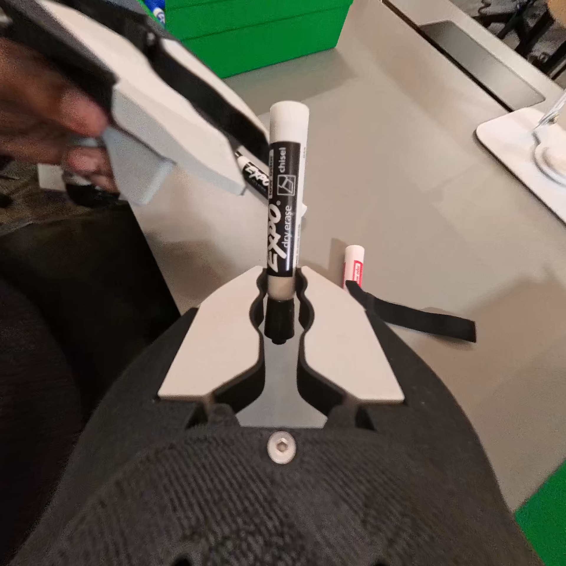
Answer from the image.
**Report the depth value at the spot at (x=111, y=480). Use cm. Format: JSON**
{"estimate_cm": 4.5}

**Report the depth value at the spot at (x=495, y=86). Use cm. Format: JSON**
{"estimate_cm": 41.7}

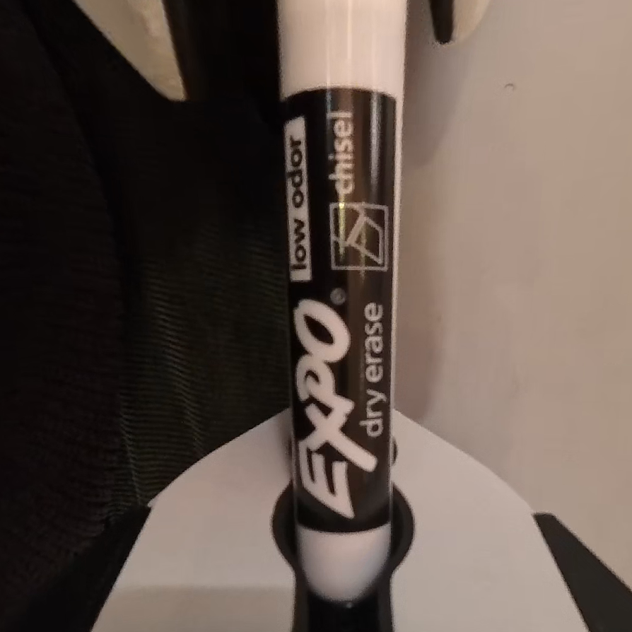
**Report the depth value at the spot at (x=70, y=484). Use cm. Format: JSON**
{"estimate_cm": 19.3}

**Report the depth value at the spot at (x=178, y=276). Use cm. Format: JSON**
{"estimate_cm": 21.8}

